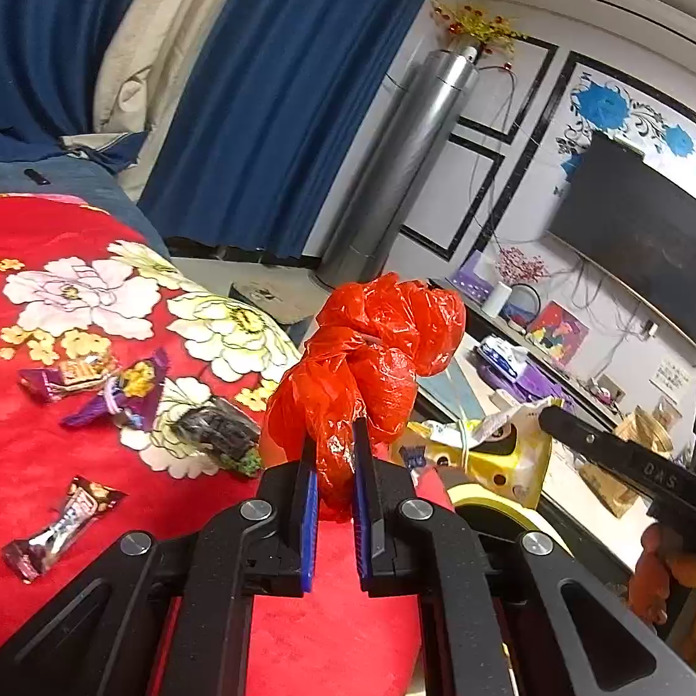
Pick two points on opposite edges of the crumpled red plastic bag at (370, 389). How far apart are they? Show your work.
True size ≈ 4.6 cm
Edges: (305, 345), (409, 415)
Size in pixels = √((409 - 305)² + (415 - 345)²) = 125 px
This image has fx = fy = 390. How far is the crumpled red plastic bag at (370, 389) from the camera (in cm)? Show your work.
Distance from the camera = focal length × true size / size in pixels = 390 × 4.6 / 125 = 14.4 cm
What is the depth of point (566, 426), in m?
0.207
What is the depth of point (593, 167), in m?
1.672
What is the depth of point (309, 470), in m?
0.095
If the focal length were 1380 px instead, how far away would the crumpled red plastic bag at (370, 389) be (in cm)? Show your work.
Distance from the camera = focal length × true size / size in pixels = 1380 × 4.6 / 125 = 50.8 cm
